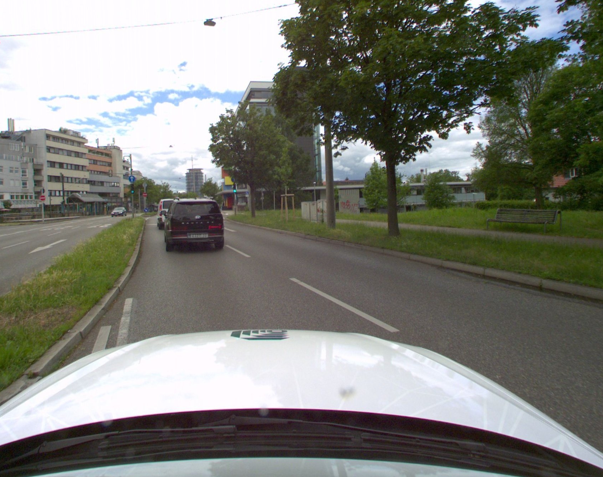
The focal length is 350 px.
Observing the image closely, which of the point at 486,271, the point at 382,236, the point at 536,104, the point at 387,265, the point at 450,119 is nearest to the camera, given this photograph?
the point at 486,271

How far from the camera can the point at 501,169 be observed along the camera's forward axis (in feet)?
137

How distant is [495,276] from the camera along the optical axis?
7179 mm

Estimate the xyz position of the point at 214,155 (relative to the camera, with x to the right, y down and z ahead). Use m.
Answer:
(-6.57, -6.00, 24.53)

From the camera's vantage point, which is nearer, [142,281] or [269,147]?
[142,281]

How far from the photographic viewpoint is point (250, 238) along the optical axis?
14.4m

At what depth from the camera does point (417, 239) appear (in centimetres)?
1152

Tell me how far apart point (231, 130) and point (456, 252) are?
20.9 m

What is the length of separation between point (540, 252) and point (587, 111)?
2.98 m

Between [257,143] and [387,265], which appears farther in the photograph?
[257,143]

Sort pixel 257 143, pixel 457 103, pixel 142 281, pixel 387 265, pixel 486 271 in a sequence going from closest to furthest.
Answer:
pixel 142 281 < pixel 486 271 < pixel 387 265 < pixel 457 103 < pixel 257 143

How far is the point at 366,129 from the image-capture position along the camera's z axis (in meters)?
10.5

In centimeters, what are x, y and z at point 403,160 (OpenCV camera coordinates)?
(322, -253, 1156)

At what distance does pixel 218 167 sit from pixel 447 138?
1912 centimetres

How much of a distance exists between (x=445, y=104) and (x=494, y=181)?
36840mm

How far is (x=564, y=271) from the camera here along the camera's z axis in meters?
6.54

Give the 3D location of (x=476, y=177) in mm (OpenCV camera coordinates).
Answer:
(19961, -7225, 43033)

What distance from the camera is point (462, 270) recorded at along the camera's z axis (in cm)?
763

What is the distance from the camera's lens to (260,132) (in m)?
26.1

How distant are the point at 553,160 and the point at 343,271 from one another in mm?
30056

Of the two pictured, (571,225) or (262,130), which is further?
(262,130)

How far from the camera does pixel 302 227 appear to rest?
17.0 metres

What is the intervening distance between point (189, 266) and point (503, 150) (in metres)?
44.5
